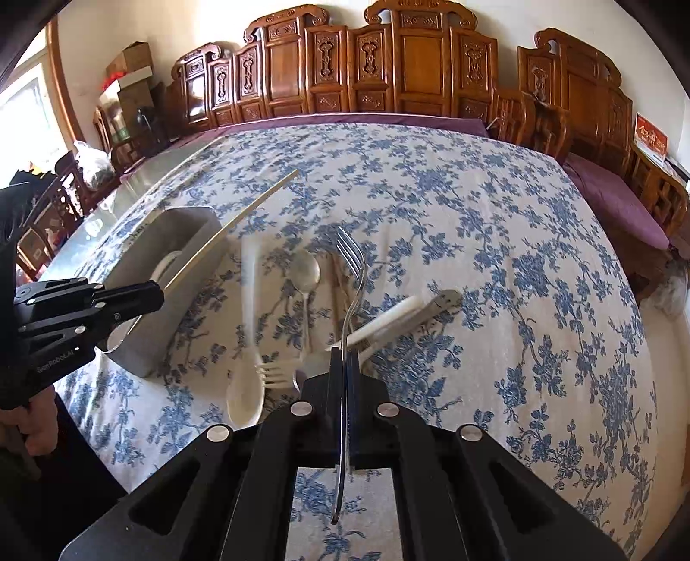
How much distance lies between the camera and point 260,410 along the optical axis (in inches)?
7.26

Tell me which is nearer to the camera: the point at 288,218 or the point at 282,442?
the point at 282,442

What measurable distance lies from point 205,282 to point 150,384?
132mm

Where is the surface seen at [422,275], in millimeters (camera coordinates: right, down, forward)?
(78, -15, 254)

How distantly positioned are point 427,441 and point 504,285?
0.225m

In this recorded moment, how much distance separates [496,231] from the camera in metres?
0.286

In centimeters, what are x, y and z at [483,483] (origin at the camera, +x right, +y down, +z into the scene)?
(3.5, 4.8, 4.6)

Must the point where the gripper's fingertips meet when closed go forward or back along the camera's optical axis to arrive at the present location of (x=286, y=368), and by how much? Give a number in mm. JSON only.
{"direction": "forward", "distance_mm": 77}

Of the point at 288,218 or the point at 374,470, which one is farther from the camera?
the point at 288,218

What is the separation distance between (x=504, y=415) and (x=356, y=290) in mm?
173

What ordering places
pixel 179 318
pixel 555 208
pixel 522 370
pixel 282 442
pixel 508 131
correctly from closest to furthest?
pixel 282 442 → pixel 522 370 → pixel 179 318 → pixel 555 208 → pixel 508 131

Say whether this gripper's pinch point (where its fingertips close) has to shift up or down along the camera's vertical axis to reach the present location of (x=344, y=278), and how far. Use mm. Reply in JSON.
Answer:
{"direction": "up", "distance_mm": 48}

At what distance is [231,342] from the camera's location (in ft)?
0.749

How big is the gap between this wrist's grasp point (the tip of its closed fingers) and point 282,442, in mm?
67

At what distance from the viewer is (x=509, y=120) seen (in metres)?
0.611

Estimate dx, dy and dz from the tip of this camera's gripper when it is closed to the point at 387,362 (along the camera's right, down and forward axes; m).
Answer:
(0.034, 0.020, 0.073)

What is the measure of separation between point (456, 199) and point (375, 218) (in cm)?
12.6

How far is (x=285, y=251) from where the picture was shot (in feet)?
0.973

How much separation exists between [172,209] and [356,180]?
278 millimetres

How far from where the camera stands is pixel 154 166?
0.694 m

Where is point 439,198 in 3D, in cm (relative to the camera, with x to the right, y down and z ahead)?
(13.2, -12.8, 33.3)

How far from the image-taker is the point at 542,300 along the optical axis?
8.61 inches

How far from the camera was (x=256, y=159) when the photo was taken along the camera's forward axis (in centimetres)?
49.8

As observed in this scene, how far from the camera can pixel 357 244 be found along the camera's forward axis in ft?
0.953

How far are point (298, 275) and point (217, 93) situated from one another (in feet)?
5.647

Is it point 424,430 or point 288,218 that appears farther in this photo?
point 288,218

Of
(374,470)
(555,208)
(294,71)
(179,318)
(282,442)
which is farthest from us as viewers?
(294,71)
